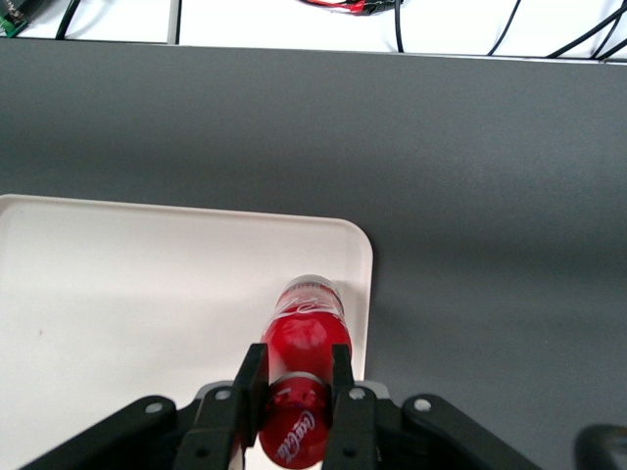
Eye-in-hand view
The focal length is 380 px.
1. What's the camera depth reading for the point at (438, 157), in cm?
35.5
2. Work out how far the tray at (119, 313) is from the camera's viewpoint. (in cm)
35.4
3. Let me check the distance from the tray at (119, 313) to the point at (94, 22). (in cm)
30.1
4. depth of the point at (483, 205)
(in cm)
35.1
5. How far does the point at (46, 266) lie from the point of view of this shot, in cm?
35.9
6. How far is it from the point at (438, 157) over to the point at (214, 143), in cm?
21.4
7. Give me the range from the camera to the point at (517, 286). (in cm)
34.5
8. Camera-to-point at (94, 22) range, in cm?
38.7
